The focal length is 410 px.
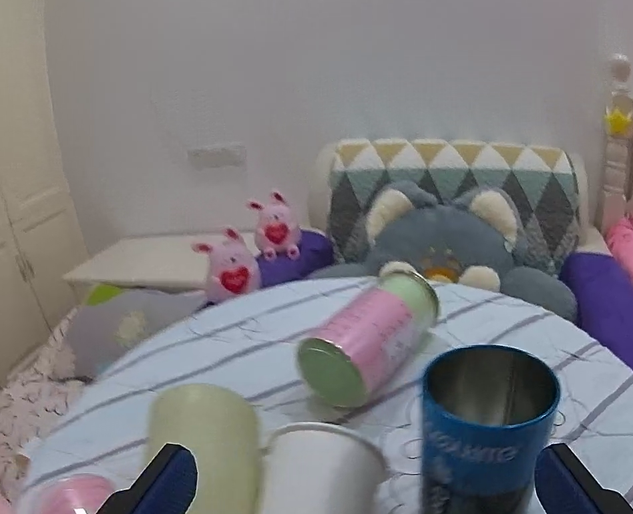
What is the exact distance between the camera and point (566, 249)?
88.5cm

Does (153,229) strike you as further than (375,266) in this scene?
Yes

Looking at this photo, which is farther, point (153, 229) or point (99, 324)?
point (153, 229)

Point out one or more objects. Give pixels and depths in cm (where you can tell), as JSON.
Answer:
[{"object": "small pink cup", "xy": [59, 504], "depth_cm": 17.3}, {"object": "grey cat plush", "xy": [439, 237], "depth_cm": 89.6}, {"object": "pale green cup", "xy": [202, 478]}, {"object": "blue metal cup", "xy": [483, 458], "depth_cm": 14.2}, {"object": "white cup", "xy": [312, 511], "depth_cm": 16.7}]

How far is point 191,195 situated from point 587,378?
1.51 metres

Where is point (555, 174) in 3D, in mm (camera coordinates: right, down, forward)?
(597, -236, 916)

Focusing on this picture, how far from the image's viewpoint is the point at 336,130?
1258 millimetres

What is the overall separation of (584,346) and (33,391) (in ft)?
4.74

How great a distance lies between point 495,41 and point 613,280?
0.72 metres

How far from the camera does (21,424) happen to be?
0.93m

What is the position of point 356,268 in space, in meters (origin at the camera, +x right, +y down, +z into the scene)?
(0.093, 0.027, 0.951)

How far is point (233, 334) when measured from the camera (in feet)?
1.41

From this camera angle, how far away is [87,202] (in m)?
1.79

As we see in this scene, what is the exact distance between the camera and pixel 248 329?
1.429 feet

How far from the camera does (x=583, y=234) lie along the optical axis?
2.921 ft

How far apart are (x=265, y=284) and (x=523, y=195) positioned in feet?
2.17

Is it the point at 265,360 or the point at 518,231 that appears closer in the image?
the point at 265,360

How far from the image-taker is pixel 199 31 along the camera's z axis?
127.0cm
